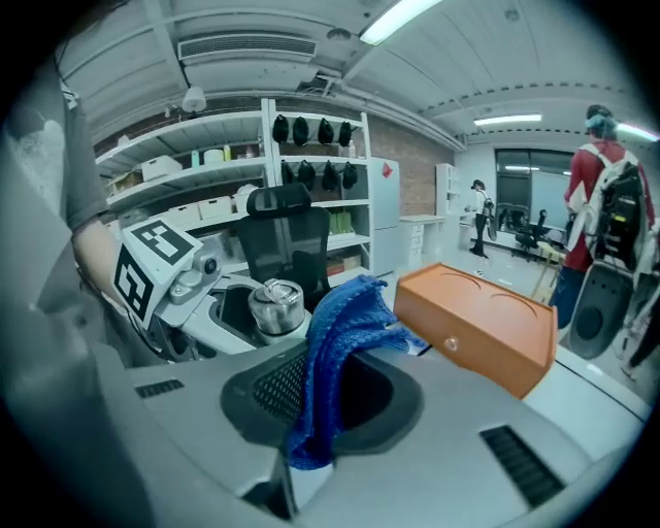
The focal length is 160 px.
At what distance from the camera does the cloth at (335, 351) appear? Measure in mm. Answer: 77 millimeters
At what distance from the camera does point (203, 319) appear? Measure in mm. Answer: 113 millimeters
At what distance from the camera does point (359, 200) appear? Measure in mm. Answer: 1567 millimeters
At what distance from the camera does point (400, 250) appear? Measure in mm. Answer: 2432 millimeters
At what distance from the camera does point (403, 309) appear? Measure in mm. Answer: 252 millimeters
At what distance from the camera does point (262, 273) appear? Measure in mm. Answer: 857 millimeters
